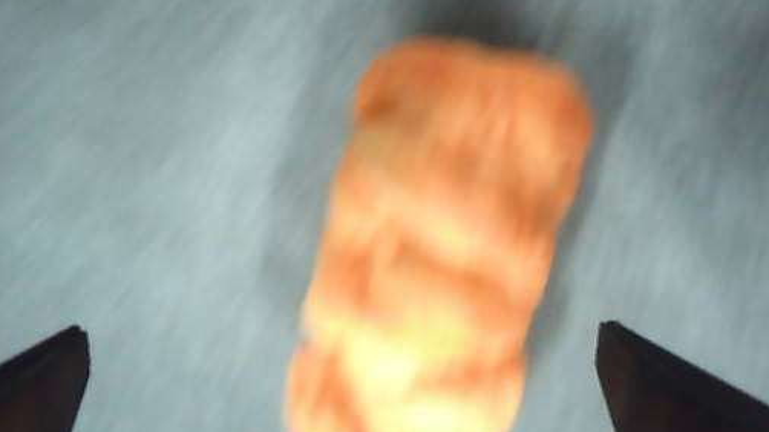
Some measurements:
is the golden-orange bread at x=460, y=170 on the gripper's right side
Yep.
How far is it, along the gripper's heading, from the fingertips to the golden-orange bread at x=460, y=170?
43 millimetres.
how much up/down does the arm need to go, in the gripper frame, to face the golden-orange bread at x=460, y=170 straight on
Up by 17 millimetres.
